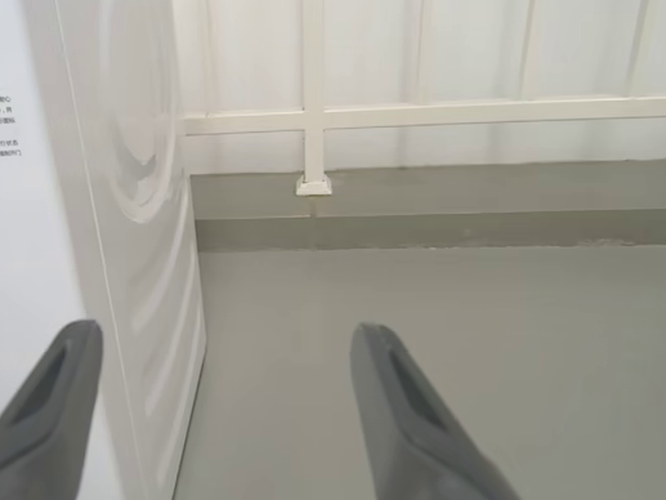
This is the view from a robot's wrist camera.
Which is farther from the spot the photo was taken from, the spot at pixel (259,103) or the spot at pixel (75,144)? spot at pixel (259,103)
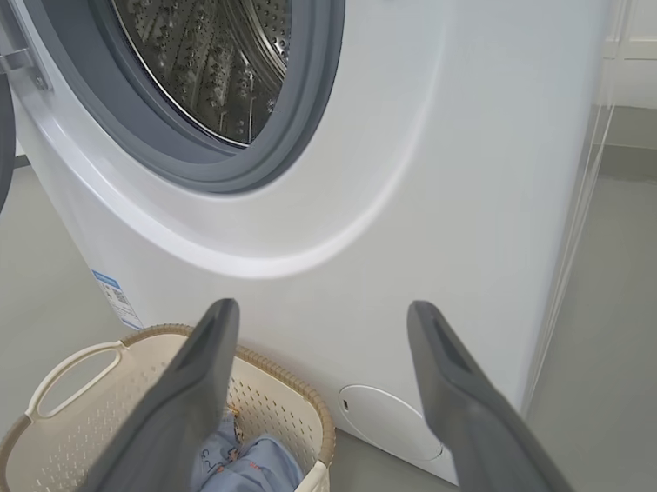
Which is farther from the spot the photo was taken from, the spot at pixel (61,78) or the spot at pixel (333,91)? spot at pixel (61,78)
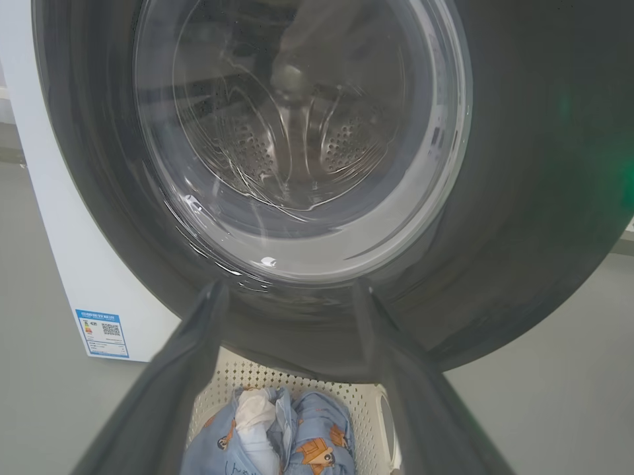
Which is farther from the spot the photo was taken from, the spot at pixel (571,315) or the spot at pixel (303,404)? spot at pixel (571,315)
